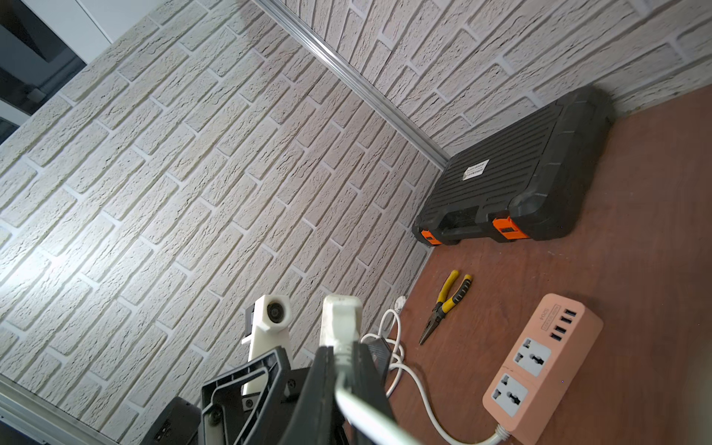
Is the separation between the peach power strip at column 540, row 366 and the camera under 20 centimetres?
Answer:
No
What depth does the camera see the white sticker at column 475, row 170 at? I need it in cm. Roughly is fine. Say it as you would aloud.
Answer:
Sixty centimetres
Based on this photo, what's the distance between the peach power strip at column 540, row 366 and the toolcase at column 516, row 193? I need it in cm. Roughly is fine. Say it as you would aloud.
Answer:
Twenty-four centimetres
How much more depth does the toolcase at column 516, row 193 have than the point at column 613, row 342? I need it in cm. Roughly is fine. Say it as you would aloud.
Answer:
Fifteen centimetres
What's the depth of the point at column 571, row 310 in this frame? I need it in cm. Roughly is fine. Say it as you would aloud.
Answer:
Thirty centimetres
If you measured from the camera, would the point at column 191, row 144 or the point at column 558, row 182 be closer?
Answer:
The point at column 558, row 182
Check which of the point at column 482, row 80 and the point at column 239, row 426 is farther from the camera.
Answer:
The point at column 482, row 80
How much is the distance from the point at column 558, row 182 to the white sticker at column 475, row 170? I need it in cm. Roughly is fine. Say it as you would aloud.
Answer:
Twenty-three centimetres
